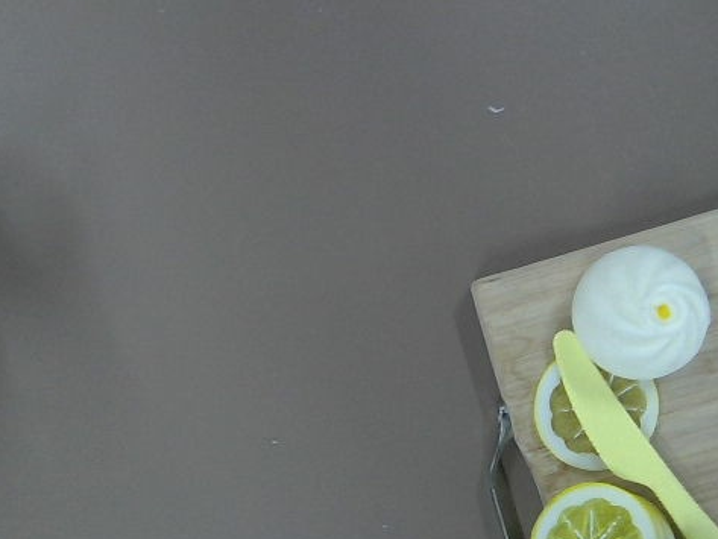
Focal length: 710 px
- closer: the spot at pixel (322, 76) or the spot at pixel (655, 261): the spot at pixel (655, 261)
- the spot at pixel (322, 76) to the spot at pixel (15, 6) straight line: 6.5 inches
- depth at the spot at pixel (15, 6): 14.5 inches
- the spot at pixel (557, 533) camera range: 12.5 inches
